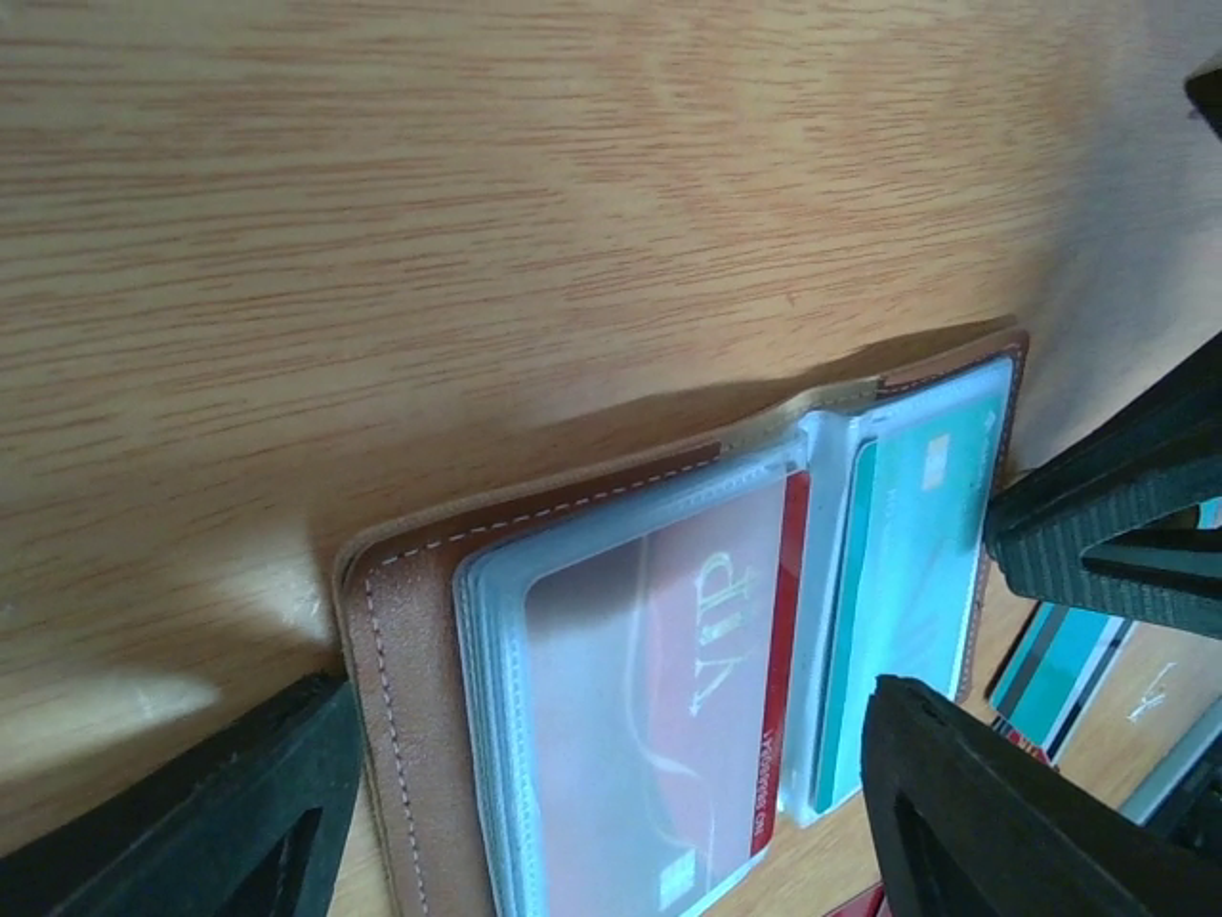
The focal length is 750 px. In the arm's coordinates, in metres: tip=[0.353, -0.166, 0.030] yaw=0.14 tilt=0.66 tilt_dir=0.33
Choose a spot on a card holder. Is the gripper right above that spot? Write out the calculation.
Card holder: pixel (396, 574)
Spot straight below the gripper: (566, 678)
Error right in the picture ≈ -0.019 m
Error up in the picture ≈ 0.018 m
Picture right, in the arm's axes = (cos(yaw), sin(yaw)) = (cos(0.14), sin(0.14)) = (0.990, 0.140)
Picture up, in the arm's axes = (-sin(yaw), cos(yaw)) = (-0.140, 0.990)
Move = error right × picture right + error up × picture up = -0.019 × (0.990, 0.140) + 0.018 × (-0.140, 0.990) = (-0.021, 0.015) m
New position = tip + move = (0.353, -0.166) + (-0.021, 0.015) = (0.332, -0.151) m
Length of the move = √((-0.021)² + 0.015²) = 0.026 m
Lined up (within 0.02 m)? 0.026 ≥ 0.02, so no
